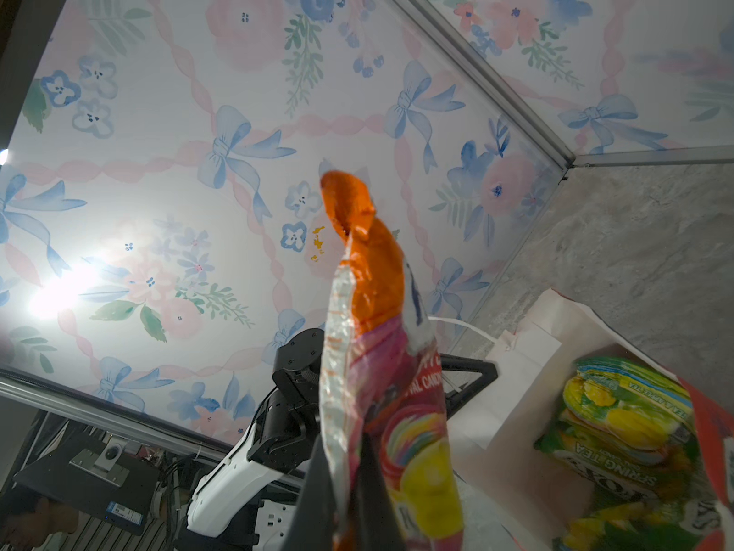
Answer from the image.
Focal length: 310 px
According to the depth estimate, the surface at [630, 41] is 47.2 cm from the camera.
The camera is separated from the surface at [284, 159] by 60.7 cm.
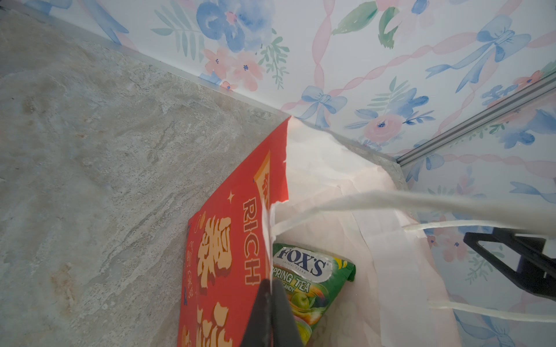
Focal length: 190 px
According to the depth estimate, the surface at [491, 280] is 57.5 cm from the camera.
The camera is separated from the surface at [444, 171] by 73.4 cm.
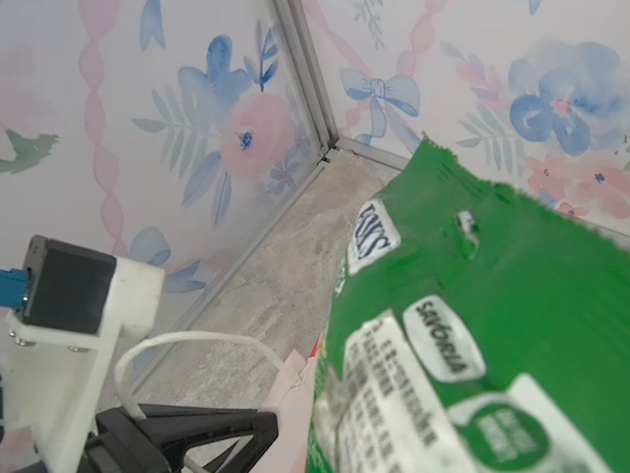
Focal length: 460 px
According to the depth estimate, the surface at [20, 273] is 20.0 cm from the camera.
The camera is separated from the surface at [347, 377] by 8.5 cm.
